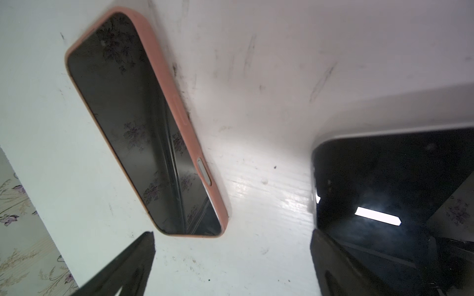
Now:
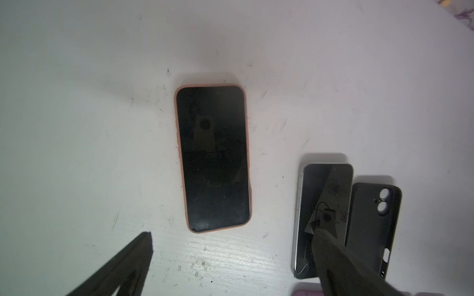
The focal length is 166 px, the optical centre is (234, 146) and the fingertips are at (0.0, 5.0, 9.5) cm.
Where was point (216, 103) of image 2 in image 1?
[118, 54]
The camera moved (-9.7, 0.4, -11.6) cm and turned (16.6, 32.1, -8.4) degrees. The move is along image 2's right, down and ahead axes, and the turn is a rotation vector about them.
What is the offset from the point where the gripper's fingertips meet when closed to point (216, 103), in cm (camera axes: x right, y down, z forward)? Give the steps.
Same point in image 1: (118, 54)
Lens distortion: small
With the camera's turn undone = (118, 54) rotated by (-16.6, -32.1, 8.4) degrees = (-55, 28)
Shift in x = -55 - 216 = -271 px
Pixels from centre = -55 - 234 = -289 px
Depth = (focal length * move right - pixels from centre * move ahead) / shift = (166 * (-9.7) - (-289) * (-11.6)) / (-271) = (-1610.2 - 3352.4) / (-271) = -4962.6 / (-271) = 18.3 cm
Right of the camera ~ -1.9 cm
Down from the camera ~ -4.3 cm
Offset = (right, down, depth) - fingertips = (-1.9, -4.3, 18.3) - (0.0, 5.0, 9.5) = (-1.9, -9.3, 8.8) cm
Between the fingers? no
